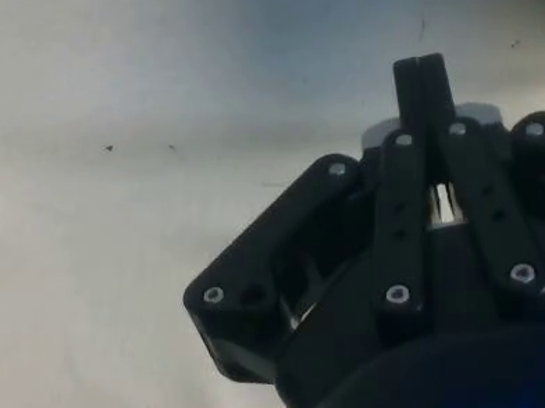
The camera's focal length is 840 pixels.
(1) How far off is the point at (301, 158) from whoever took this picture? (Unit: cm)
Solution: 50.4
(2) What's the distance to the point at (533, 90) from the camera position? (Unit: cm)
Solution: 56.5
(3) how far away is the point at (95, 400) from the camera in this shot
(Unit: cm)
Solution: 52.6
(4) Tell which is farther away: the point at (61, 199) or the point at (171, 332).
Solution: point at (171, 332)
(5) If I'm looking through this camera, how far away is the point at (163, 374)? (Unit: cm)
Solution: 54.0
